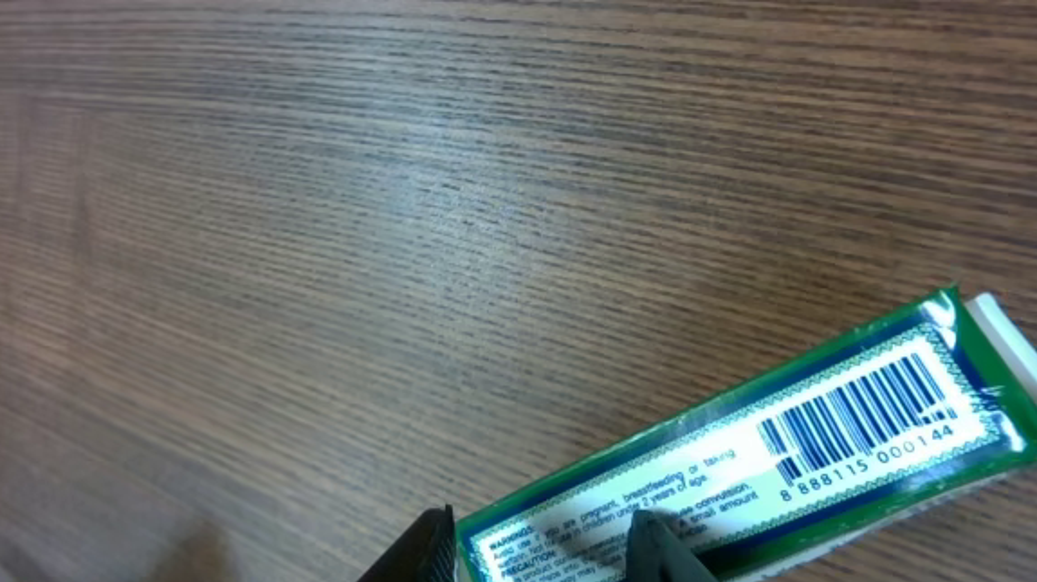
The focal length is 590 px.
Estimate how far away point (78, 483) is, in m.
0.206
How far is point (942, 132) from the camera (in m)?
0.102
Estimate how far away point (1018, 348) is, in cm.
7.6
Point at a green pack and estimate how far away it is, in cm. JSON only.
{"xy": [920, 406], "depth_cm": 7.6}
